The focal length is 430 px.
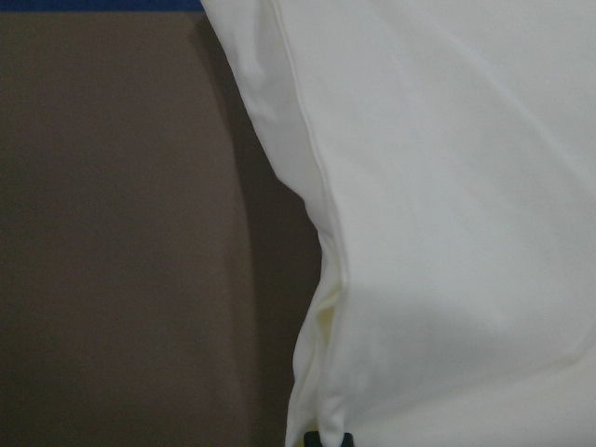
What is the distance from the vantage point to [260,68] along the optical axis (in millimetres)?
205

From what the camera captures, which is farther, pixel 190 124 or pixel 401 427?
pixel 190 124

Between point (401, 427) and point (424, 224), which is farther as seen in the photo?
point (424, 224)

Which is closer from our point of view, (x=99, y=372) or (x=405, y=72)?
(x=99, y=372)

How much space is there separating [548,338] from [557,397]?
0.97 inches

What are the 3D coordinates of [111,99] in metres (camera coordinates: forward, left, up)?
(0.198, 0.086, 0.058)

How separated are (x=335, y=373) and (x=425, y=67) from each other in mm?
162

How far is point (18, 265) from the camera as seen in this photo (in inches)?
6.66

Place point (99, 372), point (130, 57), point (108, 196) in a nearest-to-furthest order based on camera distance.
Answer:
point (99, 372), point (108, 196), point (130, 57)

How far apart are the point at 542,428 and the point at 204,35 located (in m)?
0.236

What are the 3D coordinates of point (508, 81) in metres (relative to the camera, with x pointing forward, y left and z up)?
(0.231, -0.112, 0.077)

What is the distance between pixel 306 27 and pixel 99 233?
0.449 feet

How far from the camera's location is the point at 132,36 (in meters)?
0.210

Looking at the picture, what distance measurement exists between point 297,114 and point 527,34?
15.2cm

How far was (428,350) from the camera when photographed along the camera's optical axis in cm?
17.4

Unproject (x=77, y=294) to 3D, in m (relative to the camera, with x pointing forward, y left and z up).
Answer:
(0.170, 0.087, -0.027)

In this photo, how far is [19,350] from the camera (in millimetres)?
160

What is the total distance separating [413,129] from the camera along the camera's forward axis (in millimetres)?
212

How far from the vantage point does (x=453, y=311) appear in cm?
17.9

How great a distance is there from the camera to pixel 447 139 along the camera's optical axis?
0.216 meters

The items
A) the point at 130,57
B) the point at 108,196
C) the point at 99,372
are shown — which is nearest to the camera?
the point at 99,372

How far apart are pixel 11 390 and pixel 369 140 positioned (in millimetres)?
174

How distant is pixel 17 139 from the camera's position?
0.185 metres
